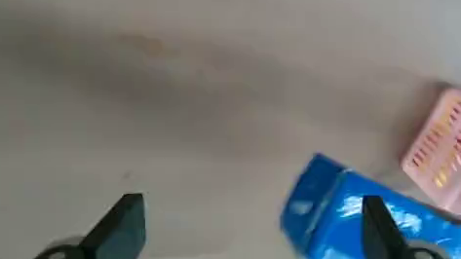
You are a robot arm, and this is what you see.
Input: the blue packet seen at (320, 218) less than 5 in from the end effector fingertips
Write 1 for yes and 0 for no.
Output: 1
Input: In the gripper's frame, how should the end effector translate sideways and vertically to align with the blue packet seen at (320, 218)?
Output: right: 1.2 in, down: 1.0 in
